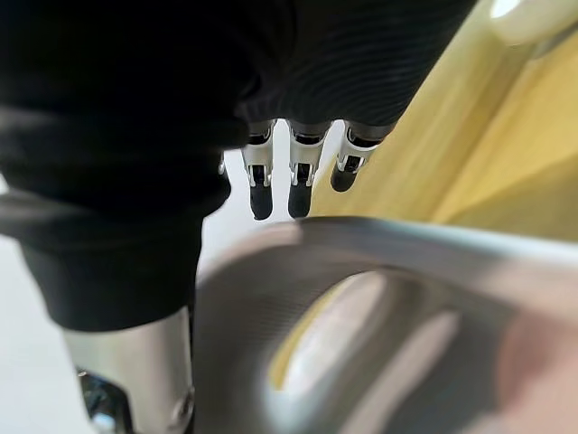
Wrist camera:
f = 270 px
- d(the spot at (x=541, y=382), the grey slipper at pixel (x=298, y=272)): 0.102 meters
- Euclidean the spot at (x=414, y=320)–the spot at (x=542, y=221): 0.065 meters
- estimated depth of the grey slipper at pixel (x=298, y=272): 0.130 meters
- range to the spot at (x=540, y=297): 0.101 meters
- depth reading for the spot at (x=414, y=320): 0.127 meters
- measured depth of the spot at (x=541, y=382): 0.102 meters
